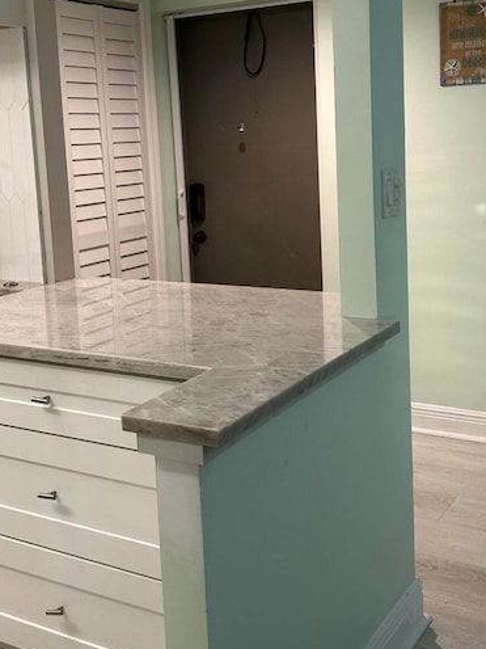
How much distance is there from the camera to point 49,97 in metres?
2.77

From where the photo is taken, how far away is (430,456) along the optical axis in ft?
11.8

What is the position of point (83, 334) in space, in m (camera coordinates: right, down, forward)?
(-0.39, 0.02, 2.12)

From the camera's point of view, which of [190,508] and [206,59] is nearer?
[190,508]

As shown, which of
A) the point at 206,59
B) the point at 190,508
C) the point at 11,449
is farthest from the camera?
the point at 206,59

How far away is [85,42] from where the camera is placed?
12.9 ft

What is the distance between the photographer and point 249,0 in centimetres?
402

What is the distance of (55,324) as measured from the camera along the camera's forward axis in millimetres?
2250

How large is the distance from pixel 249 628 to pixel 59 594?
26.8 inches

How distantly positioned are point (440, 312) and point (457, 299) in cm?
10

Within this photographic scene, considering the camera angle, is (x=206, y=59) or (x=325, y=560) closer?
(x=325, y=560)

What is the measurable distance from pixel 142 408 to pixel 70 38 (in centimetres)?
283

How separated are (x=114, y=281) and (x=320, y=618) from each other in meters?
1.36

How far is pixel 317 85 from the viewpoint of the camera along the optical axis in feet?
12.9

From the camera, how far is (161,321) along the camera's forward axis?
2.23 meters

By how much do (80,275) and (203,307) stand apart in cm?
188

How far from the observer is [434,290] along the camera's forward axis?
3.77 m

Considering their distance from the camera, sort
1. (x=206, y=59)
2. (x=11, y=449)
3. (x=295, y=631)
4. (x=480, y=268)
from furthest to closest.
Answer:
(x=206, y=59) → (x=480, y=268) → (x=11, y=449) → (x=295, y=631)

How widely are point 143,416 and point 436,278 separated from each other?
254cm

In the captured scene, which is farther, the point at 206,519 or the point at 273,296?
the point at 273,296

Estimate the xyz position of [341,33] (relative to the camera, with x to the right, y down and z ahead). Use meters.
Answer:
(0.24, -0.70, 2.01)

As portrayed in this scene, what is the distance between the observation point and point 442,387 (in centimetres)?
383

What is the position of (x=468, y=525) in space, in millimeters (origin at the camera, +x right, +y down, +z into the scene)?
(777, 687, 2989)
